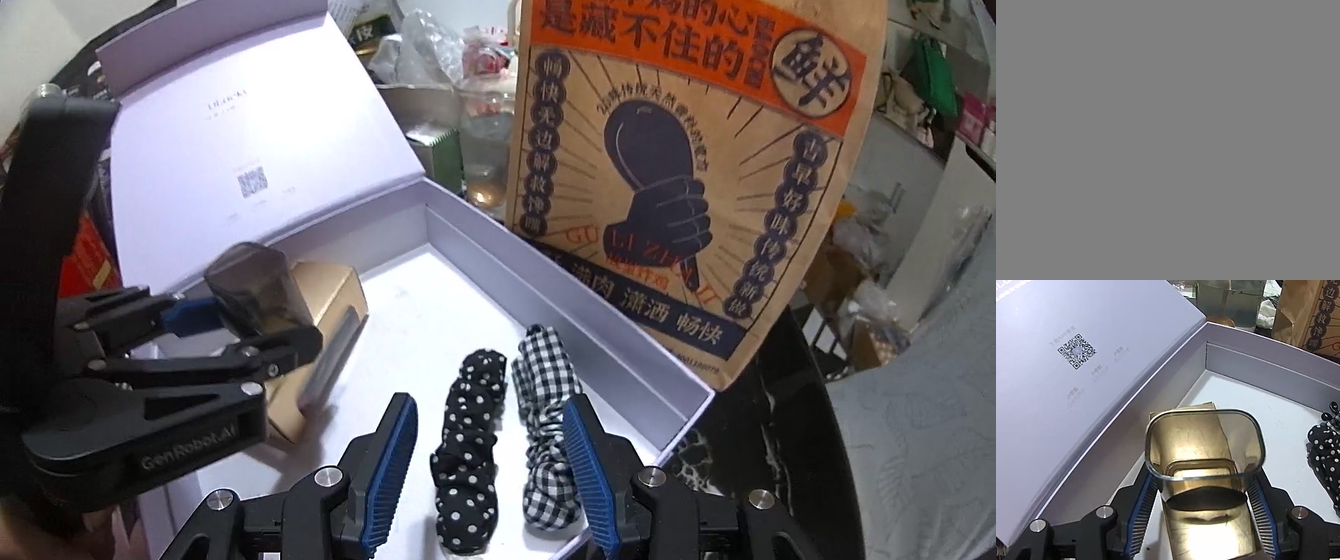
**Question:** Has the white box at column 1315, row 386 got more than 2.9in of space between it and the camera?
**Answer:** Yes

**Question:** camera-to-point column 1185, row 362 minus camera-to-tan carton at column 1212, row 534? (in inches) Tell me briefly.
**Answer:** It's 3.1in farther away.

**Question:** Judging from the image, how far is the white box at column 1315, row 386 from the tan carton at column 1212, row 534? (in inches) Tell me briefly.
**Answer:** 6.0in

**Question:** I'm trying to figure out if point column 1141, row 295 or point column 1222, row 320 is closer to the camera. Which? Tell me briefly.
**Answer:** The nearer one is point column 1141, row 295.

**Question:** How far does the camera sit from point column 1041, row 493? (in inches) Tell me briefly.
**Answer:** About 4.1in from the camera.

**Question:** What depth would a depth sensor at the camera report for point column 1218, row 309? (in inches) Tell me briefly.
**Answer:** Point column 1218, row 309 sits about 9.8in away.

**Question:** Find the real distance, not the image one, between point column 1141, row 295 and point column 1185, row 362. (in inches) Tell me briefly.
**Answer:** Around 2.6in, point to point.

